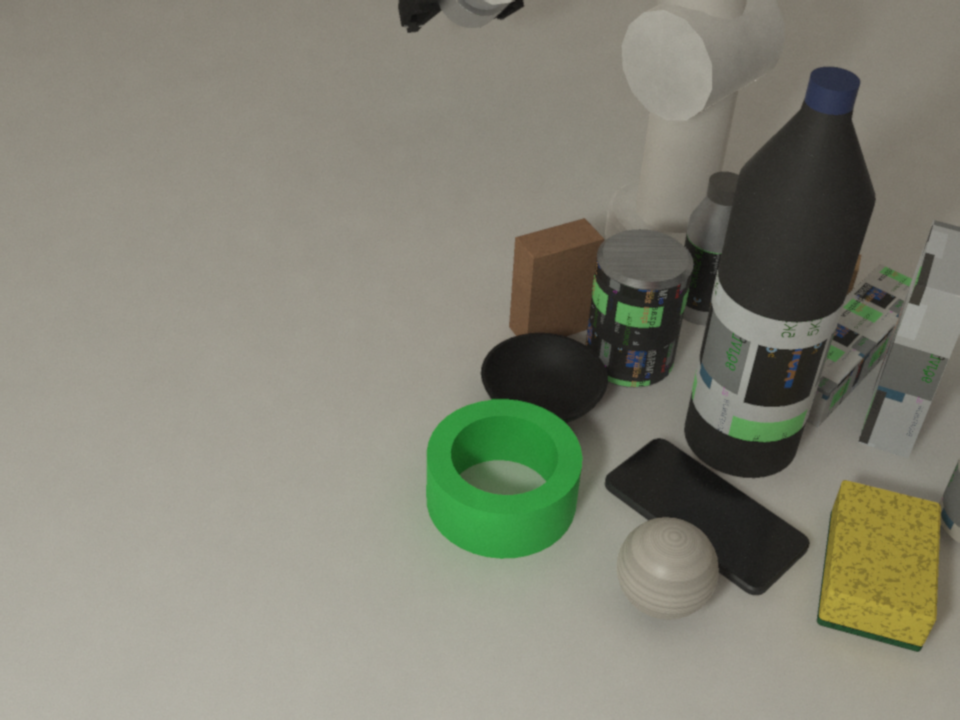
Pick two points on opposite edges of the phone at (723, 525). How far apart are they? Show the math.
Actual size ≈ 14.2 cm
Opposite edges: (630, 456), (786, 571)
Apparent size = √((786 − 630)² + (571 − 456)²) = 194 px
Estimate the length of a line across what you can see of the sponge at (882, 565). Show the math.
Actual size ≈ 7.2 cm
Opposite edges: (824, 558), (937, 573)
Apparent size = √((937 − 824)² + (573 − 558)²) = 114 px
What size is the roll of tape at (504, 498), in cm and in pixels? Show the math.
Actual size ≈ 11.9 cm
Opposite edges: (504, 399), (504, 558)
Apparent size = 558 − 399 = 159 px
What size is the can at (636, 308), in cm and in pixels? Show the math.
Actual size ≈ 12.6 cm
Opposite edges: (624, 386), (650, 230)
Apparent size = √((650 − 624)² + (386 − 230)²) = 158 px
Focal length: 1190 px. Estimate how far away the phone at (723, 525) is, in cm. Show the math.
Depth = focal length × actual size / apparent size = 1190 × 14.2 / 194 = 87.1 cm
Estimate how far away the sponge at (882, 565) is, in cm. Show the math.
Depth = focal length × actual size / apparent size = 1190 × 7.2 / 114 = 75.2 cm
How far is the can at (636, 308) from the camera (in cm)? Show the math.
Depth = focal length × actual size / apparent size = 1190 × 12.6 / 158 = 94.9 cm
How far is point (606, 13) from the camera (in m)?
1.447
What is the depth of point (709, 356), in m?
0.851
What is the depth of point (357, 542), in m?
0.835
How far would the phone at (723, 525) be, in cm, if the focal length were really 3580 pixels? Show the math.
Depth = focal length × actual size / apparent size = 3580 × 14.2 / 194 = 262.0 cm
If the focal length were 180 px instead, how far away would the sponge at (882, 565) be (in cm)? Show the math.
Depth = focal length × actual size / apparent size = 180 × 7.2 / 114 = 11.4 cm
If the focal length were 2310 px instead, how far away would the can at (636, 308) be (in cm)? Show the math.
Depth = focal length × actual size / apparent size = 2310 × 12.6 / 158 = 184.2 cm
